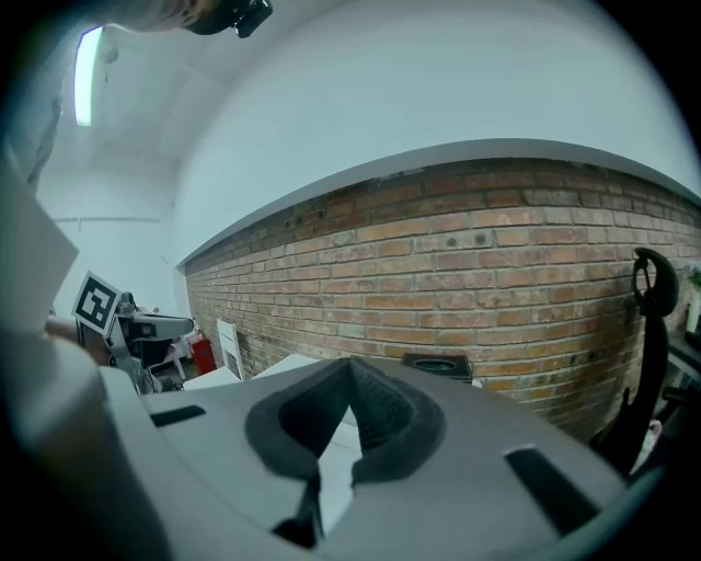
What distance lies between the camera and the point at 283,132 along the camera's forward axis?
49.6 cm

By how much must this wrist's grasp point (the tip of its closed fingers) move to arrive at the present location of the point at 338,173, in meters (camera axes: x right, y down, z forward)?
(-0.019, -0.345, 0.317)

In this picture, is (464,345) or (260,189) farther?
(260,189)

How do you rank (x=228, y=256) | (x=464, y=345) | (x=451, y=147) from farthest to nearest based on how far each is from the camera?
(x=228, y=256) > (x=464, y=345) > (x=451, y=147)

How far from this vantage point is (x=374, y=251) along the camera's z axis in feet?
1.76

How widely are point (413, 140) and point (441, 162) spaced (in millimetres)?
116

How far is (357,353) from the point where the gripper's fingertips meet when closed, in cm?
54.3

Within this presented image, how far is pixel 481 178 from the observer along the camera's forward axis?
360 mm

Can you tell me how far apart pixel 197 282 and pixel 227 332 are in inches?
38.60

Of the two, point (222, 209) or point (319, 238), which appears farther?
point (222, 209)

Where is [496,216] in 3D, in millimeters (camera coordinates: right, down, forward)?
(416, -170, 356)

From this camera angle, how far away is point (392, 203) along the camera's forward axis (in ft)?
1.61

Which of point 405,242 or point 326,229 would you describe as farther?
point 326,229

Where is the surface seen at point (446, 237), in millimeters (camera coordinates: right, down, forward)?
(283, -114, 430)

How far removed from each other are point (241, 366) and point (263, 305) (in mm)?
527

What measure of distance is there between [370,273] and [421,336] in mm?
263

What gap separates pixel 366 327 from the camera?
1.866 ft

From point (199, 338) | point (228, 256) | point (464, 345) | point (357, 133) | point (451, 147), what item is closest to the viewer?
point (451, 147)

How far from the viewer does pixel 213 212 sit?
80.6 centimetres

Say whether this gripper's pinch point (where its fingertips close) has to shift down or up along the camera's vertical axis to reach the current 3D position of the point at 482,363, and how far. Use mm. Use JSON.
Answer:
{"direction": "down", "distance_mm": 215}

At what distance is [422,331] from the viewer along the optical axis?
482 millimetres

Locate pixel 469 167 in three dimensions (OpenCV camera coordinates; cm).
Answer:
(35.6, -32.3, 36.9)

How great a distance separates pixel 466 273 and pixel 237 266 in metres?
1.18

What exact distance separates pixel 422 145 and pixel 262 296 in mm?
926

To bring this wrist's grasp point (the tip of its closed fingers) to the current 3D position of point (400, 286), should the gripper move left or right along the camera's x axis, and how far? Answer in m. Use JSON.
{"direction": "right", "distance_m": 0.170}

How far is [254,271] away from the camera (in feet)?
2.80

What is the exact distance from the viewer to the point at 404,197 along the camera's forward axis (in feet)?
1.55
